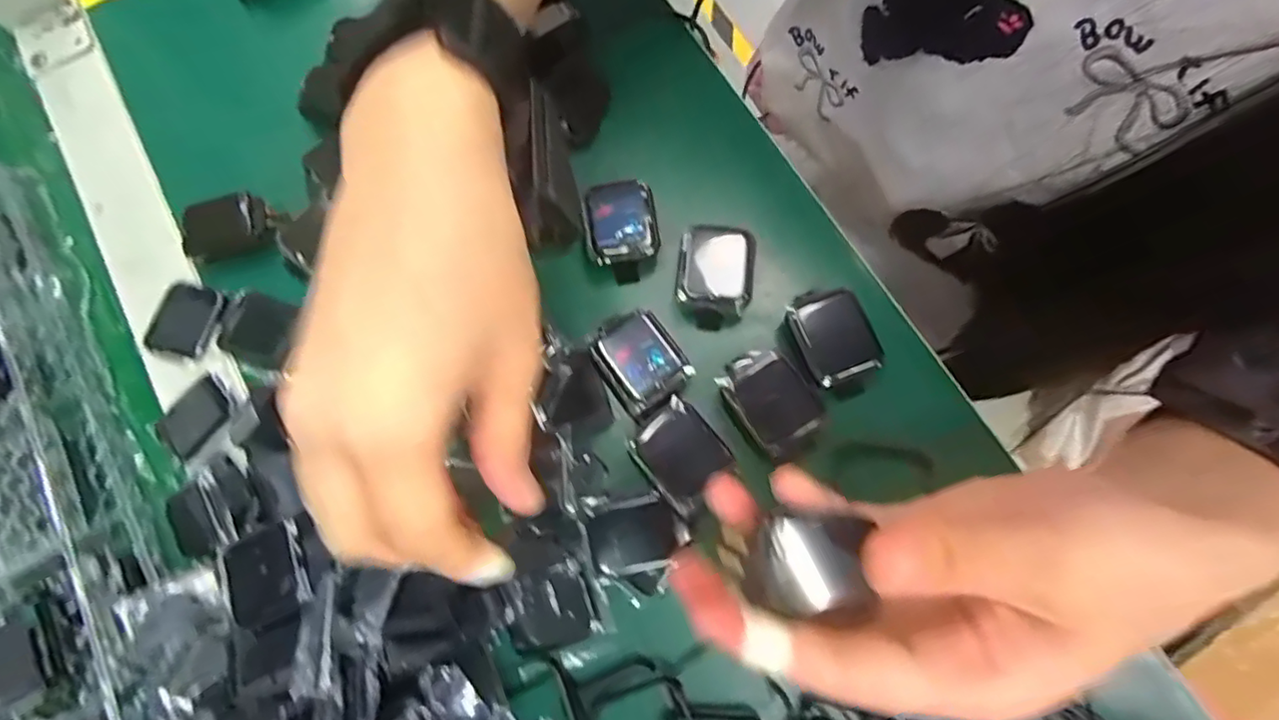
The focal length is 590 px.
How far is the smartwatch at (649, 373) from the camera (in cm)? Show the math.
Edge pixels: (606, 321), (665, 402)
Actual size ≈ 4.8 cm
Size in the image = √((665 - 606)² + (402 - 321)²) = 100 px
Depth = focal length · actual size / size in the image = 590 · 4.8 / 100 = 28.3 cm
